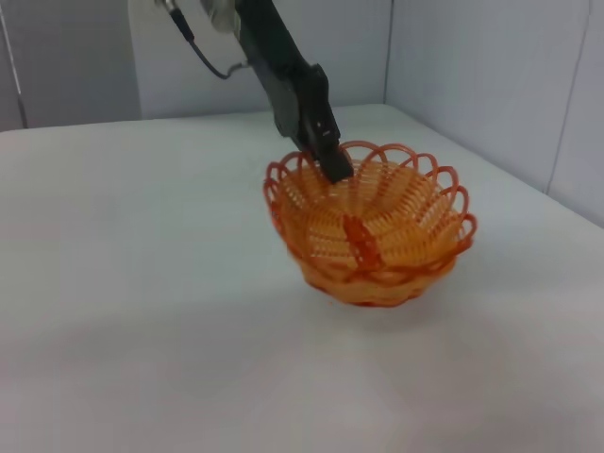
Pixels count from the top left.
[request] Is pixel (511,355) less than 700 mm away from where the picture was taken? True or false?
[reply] True.
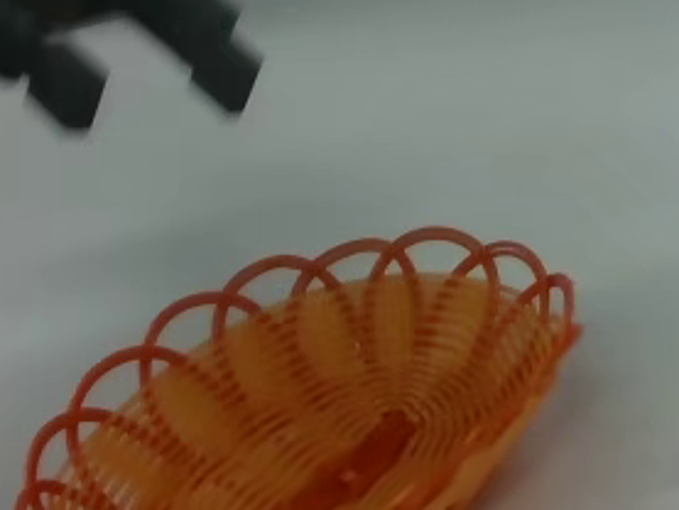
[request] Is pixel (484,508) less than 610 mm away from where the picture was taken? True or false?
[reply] True.
